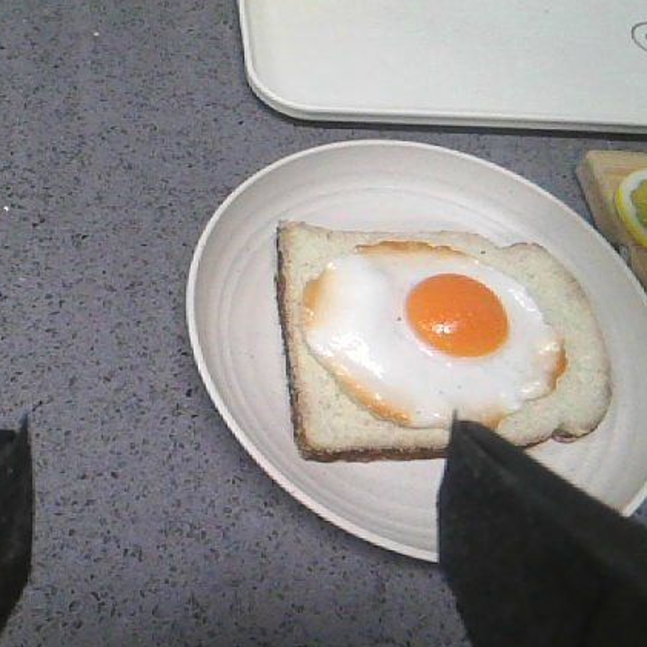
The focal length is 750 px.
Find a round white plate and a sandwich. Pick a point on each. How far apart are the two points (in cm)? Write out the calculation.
Round white plate: pixel (249, 363), depth: about 30.7 cm
Sandwich: pixel (431, 332), depth: about 29.9 cm
Difference in the image plane: about 7.3 cm
Depth difference = 30.7 - 29.9 = 0.8 cm
Total distance = sqrt(difference in the image plane^2 + depth difference^2) = sqrt(7.3^2 + 0.8^2) = 7.3 cm
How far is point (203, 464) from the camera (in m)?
0.284
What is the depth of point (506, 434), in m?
0.287
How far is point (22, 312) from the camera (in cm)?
31.2
